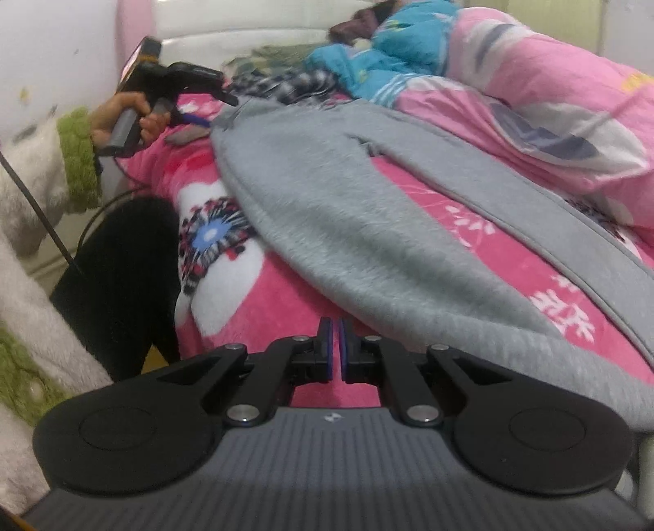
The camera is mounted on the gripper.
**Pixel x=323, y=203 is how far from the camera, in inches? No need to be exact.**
10 in

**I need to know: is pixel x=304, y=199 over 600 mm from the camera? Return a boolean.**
false

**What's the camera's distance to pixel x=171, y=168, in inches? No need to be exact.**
16 in

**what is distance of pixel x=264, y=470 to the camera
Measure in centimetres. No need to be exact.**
4 cm

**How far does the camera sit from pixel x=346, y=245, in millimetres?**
233 mm

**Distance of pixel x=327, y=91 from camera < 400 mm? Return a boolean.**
false

